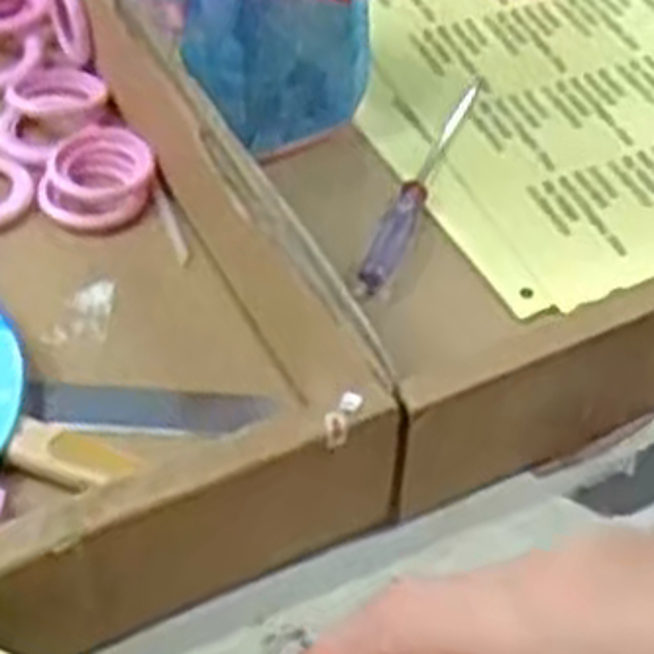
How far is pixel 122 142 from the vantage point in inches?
20.58

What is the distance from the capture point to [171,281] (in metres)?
0.496

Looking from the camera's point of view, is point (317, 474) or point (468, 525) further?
point (468, 525)

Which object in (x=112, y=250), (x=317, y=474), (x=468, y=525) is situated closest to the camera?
(x=317, y=474)

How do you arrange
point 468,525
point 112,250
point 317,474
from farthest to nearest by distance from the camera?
1. point 112,250
2. point 468,525
3. point 317,474

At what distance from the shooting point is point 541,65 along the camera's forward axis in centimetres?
57.6

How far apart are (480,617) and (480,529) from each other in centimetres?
11.2

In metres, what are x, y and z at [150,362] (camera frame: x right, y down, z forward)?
(-0.057, 0.011, 0.473)

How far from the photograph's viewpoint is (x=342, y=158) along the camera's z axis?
0.540 meters

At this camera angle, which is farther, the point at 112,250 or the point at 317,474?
the point at 112,250

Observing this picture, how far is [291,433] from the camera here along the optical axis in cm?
38.7

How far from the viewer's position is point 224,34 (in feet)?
1.584

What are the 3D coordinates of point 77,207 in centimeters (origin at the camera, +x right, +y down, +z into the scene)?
(-8.7, -4.2, 50.8)

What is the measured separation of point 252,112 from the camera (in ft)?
1.675

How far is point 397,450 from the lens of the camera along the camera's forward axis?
409 mm

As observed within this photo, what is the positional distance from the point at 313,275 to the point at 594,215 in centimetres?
13.7

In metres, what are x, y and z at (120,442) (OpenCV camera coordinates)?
(-0.062, 0.035, 0.448)

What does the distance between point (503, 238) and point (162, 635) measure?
7.38 inches

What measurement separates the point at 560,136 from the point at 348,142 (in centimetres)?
8.2

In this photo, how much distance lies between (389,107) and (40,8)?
0.146 m

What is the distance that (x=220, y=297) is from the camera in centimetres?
48.7
